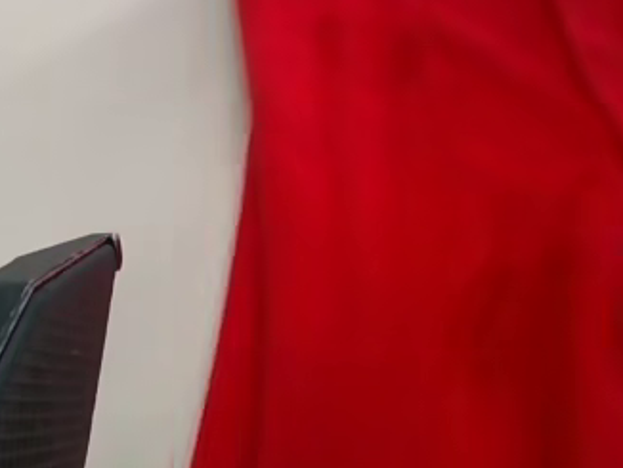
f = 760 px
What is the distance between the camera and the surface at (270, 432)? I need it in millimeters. The depth is 175 millimeters.
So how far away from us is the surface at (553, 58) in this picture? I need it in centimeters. Estimated at 26.4 centimeters.
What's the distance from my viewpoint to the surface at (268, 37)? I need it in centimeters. I'd say 26.7 centimeters.
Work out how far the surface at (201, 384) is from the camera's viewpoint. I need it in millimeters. It's 187 millimeters away.
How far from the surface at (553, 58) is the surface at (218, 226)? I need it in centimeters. roughly 13.4 centimeters
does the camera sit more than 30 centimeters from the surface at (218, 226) No
